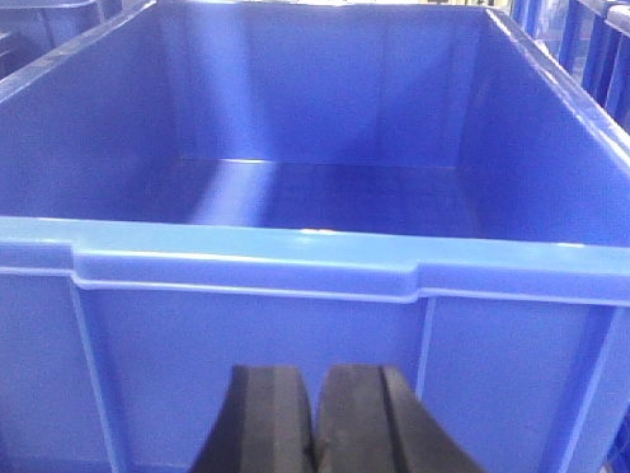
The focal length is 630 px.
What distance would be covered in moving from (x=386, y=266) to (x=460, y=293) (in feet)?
0.096

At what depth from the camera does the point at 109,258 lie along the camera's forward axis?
0.737ft

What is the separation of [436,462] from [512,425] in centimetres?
20.9

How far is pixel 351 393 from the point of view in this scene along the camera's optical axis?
103 mm

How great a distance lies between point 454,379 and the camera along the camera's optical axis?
25.8cm

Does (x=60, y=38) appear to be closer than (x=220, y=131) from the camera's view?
Yes

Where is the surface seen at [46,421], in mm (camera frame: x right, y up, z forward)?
(-122, -84, 288)

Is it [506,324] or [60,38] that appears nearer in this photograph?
[506,324]

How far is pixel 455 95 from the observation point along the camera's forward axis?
0.641m

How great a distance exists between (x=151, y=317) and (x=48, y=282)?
0.040 metres

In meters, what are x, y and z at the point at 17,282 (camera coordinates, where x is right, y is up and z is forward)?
(-0.115, -0.018, 0.244)

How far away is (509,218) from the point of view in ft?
1.554

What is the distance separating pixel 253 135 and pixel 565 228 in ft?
1.322

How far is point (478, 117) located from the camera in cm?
59.5

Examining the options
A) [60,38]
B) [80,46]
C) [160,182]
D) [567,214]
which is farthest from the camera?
[160,182]

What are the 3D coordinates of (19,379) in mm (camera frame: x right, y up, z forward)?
(-128, -62, 275)

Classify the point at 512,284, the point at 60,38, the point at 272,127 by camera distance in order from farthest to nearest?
the point at 272,127 → the point at 60,38 → the point at 512,284

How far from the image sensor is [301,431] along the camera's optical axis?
9.0cm

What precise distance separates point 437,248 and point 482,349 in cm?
5.1

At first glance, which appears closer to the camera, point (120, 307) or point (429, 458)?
point (429, 458)

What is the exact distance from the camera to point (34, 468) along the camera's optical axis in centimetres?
30.5

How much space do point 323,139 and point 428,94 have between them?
120mm

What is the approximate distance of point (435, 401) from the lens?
0.870ft
